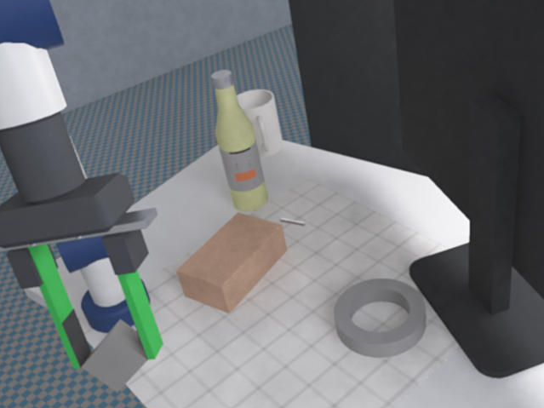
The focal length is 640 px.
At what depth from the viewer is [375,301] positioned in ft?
2.77

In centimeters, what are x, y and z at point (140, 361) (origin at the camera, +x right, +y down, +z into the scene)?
(-9.7, 11.6, 47.9)

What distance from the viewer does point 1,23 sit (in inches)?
14.89

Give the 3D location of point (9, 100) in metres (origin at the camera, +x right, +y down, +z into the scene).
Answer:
(-0.158, -0.062, 0.396)

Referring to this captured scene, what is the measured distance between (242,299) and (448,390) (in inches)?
12.11

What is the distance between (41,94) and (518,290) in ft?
2.06

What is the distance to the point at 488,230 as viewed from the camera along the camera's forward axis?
71.6 cm

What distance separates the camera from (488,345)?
2.430 ft

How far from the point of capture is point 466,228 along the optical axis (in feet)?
3.06

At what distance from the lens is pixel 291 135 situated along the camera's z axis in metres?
2.97

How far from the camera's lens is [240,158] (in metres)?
1.00

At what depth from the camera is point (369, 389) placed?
73.2 cm

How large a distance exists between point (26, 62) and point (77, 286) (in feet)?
2.09

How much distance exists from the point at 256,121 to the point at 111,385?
726mm

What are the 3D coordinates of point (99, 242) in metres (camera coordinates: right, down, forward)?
(-0.216, 0.048, 0.814)

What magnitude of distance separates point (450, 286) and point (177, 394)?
0.37 m

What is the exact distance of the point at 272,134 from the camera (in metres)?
1.18
